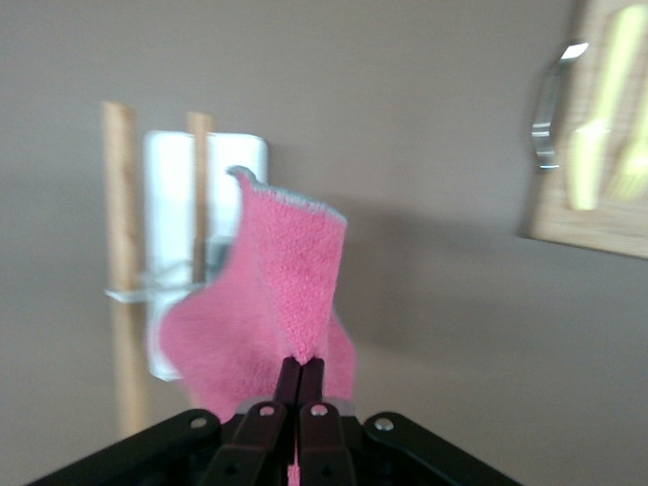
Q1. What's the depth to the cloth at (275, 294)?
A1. 16.3 cm.

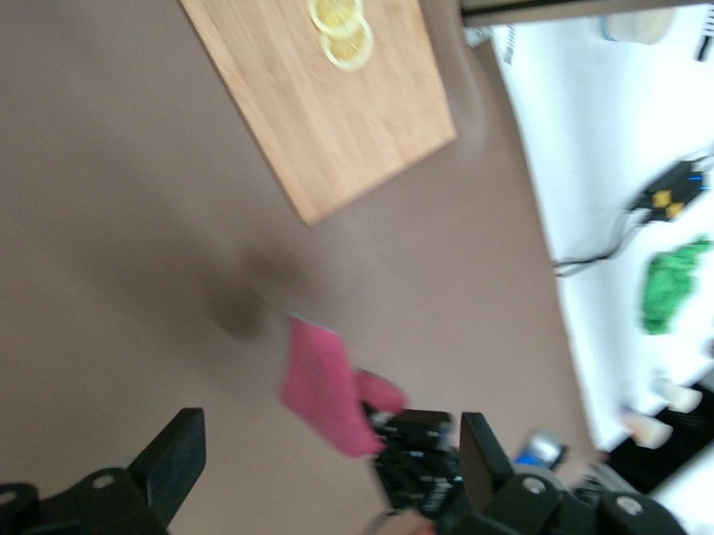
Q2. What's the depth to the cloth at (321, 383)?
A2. 41.3 cm.

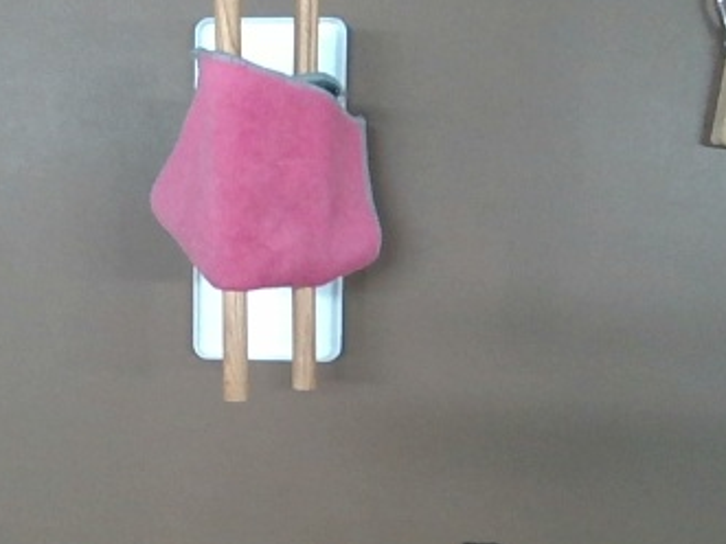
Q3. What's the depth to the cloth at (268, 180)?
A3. 48.2 cm.

